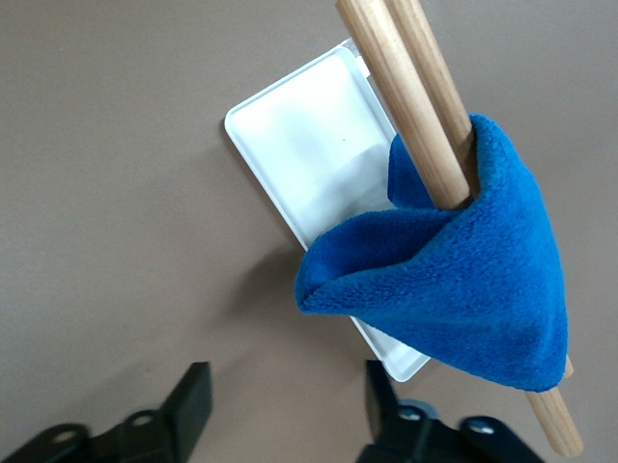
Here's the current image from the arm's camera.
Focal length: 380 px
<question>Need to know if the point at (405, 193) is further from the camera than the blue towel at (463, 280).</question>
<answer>Yep</answer>
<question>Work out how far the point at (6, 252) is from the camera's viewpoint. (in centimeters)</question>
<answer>20.5 centimeters</answer>
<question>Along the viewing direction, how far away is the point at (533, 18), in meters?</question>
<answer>0.331 meters</answer>
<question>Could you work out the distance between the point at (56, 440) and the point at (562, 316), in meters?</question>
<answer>0.197 meters</answer>
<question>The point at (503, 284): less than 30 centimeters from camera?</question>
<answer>Yep</answer>
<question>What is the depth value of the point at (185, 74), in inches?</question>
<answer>9.1 inches</answer>
